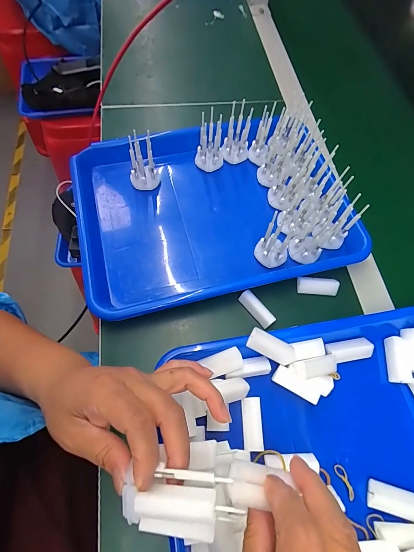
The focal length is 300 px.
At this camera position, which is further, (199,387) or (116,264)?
(116,264)

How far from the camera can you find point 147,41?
53.4cm

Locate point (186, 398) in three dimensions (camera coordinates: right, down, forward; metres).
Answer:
(-0.020, 0.117, 0.286)

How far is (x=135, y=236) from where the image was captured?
375 mm

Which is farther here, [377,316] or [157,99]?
[157,99]

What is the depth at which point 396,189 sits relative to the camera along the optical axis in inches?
31.31

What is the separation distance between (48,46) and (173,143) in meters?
0.881

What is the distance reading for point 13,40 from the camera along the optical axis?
0.950 metres

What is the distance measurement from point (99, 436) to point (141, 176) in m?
0.300

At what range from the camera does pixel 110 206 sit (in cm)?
38.8

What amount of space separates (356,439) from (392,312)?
5.29 inches

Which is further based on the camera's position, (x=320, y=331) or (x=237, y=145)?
(x=237, y=145)

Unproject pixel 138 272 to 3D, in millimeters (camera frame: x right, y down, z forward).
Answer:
(-80, -4, 348)

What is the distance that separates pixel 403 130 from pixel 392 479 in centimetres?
72.3

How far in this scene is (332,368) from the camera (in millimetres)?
302

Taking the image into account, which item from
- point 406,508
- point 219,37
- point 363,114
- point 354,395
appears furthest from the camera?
point 363,114

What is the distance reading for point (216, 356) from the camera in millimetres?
292

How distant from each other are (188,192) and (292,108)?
0.176m

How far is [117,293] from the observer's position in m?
0.334

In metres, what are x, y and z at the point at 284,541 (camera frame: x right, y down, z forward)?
(0.035, 0.120, 0.134)

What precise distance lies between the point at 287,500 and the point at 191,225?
295mm

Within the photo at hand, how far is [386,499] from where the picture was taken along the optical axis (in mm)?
264

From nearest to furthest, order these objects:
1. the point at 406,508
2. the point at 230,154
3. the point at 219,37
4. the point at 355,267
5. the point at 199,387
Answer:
the point at 199,387 < the point at 406,508 < the point at 355,267 < the point at 230,154 < the point at 219,37
